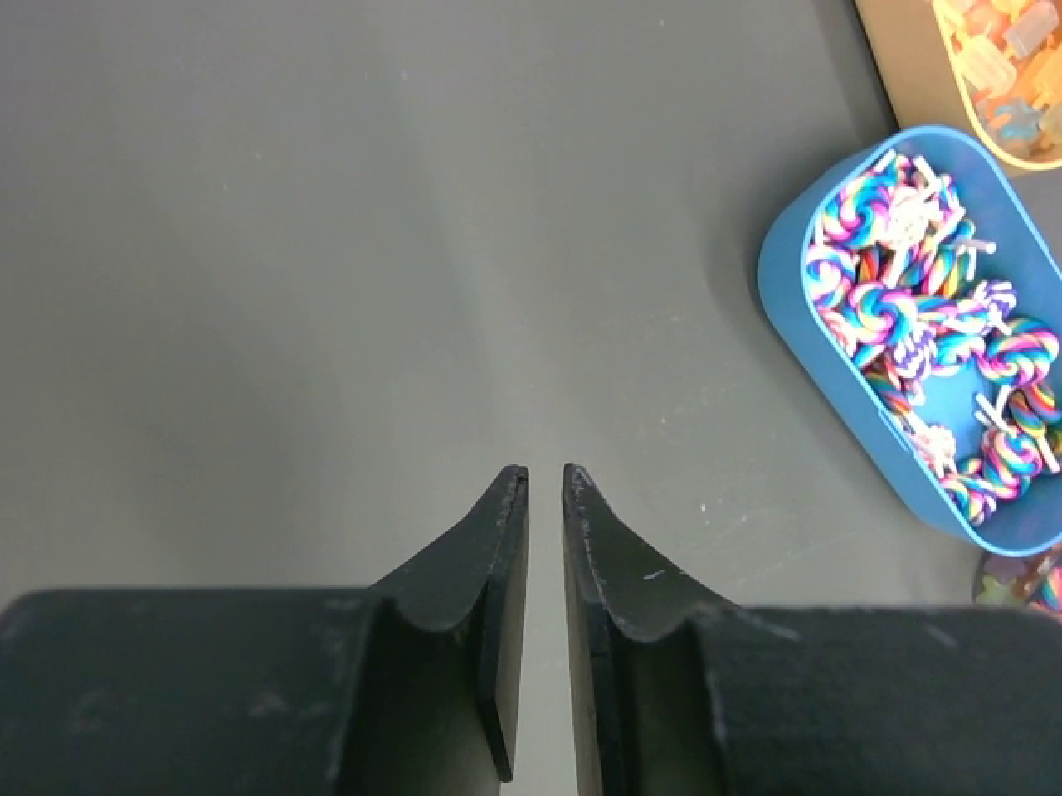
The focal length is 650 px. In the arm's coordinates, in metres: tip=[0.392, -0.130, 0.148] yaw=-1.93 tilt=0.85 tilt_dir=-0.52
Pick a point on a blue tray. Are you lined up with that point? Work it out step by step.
Blue tray: at (1026, 526)
Where the gripper would land if it went straight down: (491, 431)
Gap right in the picture ≈ 0.244 m
Gap up in the picture ≈ -0.046 m
Picture right, in the arm's axes = (cos(yaw), sin(yaw)) = (cos(-1.93), sin(-1.93)) = (-0.352, -0.936)
Picture up, in the arm's axes = (-sin(yaw), cos(yaw)) = (0.936, -0.352)
Move = gap right · picture right + gap up · picture up = 0.244 · (-0.352, -0.936) + (-0.046) · (0.936, -0.352) = (-0.129, -0.212) m
Goal = tip + move = (0.392, -0.130) + (-0.129, -0.212) = (0.263, -0.342) m
Length of the move = √((-0.129)² + (-0.212)²) = 0.248 m
Lined up (within 0.02 m)? 0.248 ≥ 0.02, so no
